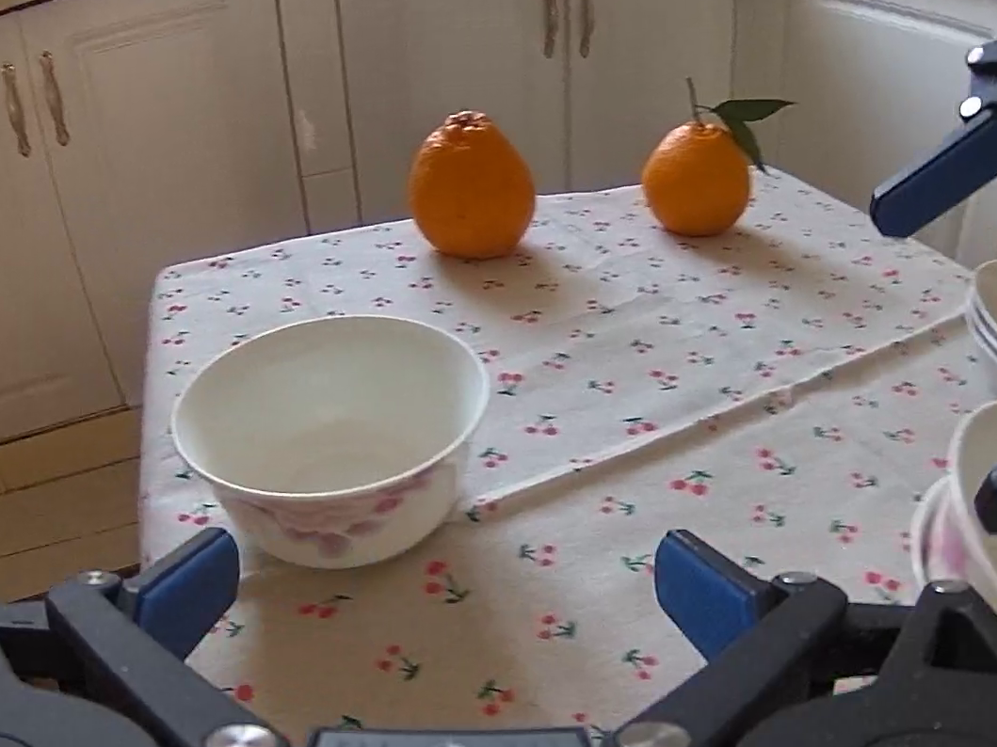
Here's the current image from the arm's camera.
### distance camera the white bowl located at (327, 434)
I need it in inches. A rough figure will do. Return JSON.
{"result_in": 11}

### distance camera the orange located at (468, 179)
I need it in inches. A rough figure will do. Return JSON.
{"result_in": 16}

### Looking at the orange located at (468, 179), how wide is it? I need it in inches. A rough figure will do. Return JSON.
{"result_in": 3}

